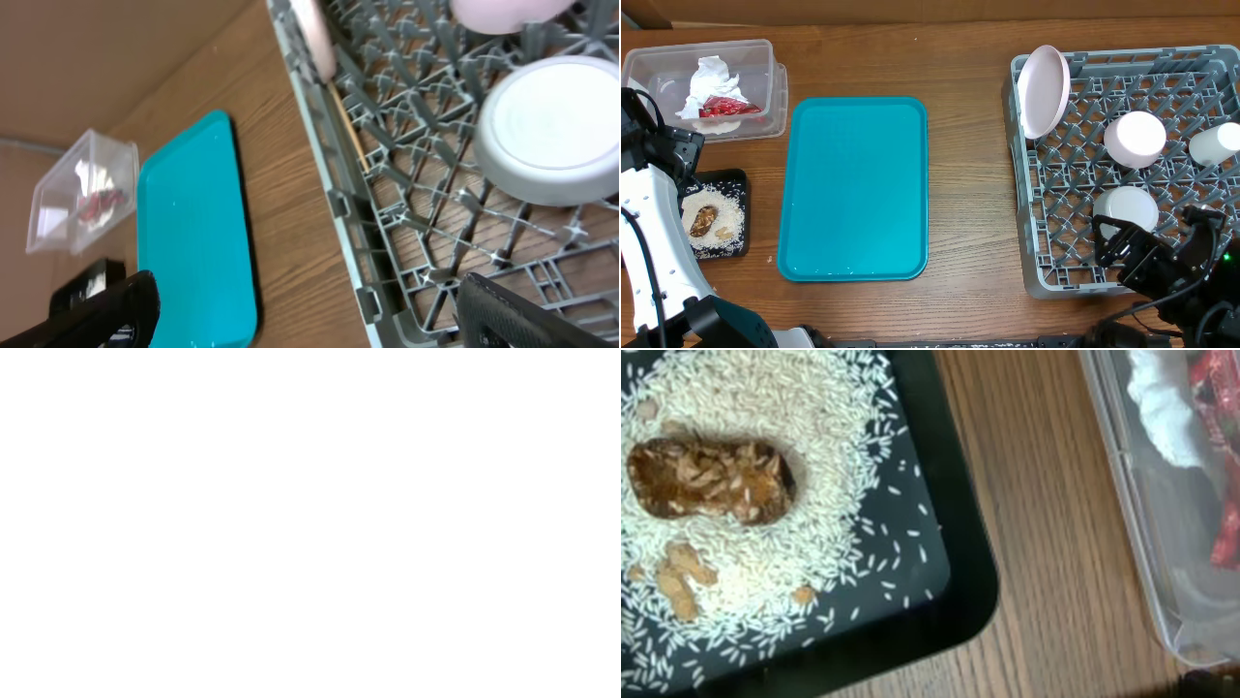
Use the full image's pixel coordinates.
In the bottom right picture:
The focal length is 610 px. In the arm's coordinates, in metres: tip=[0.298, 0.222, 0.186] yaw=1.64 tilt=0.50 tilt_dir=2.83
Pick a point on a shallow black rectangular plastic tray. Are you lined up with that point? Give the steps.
Shallow black rectangular plastic tray: at (917, 365)
Going straight down, the gripper lands at: (795, 555)
Gap right in the image ≈ 0.051 m
Gap up in the image ≈ 0.085 m
Image right, in the arm's axes = (cos(yaw), sin(yaw)) = (cos(1.64), sin(1.64)) = (-0.069, 0.998)
Image up, in the arm's axes = (-sin(yaw), cos(yaw)) = (-0.998, -0.069)
Move = gap right × image right + gap up × image up = 0.051 × (-0.069, 0.998) + 0.085 × (-0.998, -0.069) = (-0.088, 0.045) m
Goal = tip + move = (0.298, 0.222) + (-0.088, 0.045) = (0.210, 0.267) m
Distance to move = √((-0.088)² + 0.045²) = 0.099 m
Lined up (within 0.02 m)? 0.099 ≥ 0.02, so no
